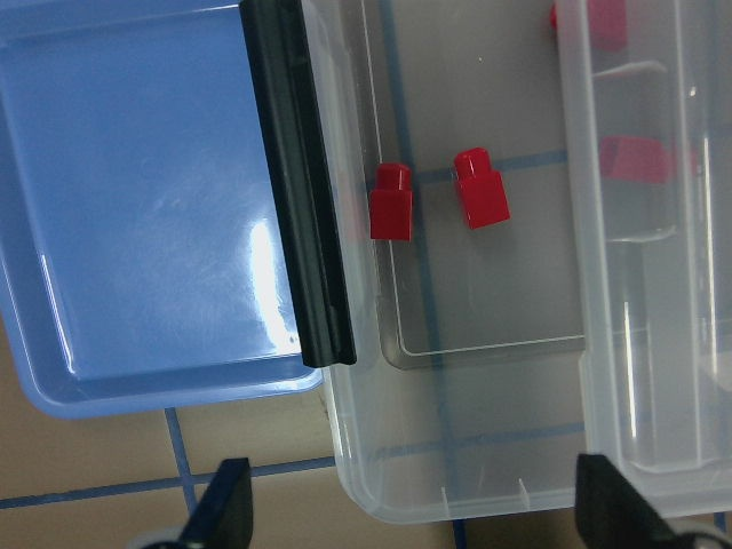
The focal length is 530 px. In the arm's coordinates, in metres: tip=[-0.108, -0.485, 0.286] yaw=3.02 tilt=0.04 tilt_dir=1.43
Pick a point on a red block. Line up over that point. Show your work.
Red block: at (478, 183)
Where the gripper would land: (386, 293)
Error right in the picture ~ 0.068 m
Error up in the picture ~ 0.088 m
Picture right, in the arm's axes = (cos(yaw), sin(yaw)) = (cos(3.02), sin(3.02)) = (-0.993, 0.121)
Picture up, in the arm's axes = (-sin(yaw), cos(yaw)) = (-0.121, -0.993)
Move = error right * picture right + error up * picture up = 0.068 * (-0.993, 0.121) + 0.088 * (-0.121, -0.993) = (-0.078, -0.079) m
Target = tip + move = (-0.108, -0.485) + (-0.078, -0.079) = (-0.186, -0.564) m
Length of the move = sqrt((-0.078)**2 + (-0.079)**2) = 0.111 m
Lined up before the move (within 0.02 m)? 0.111 >= 0.02, so no
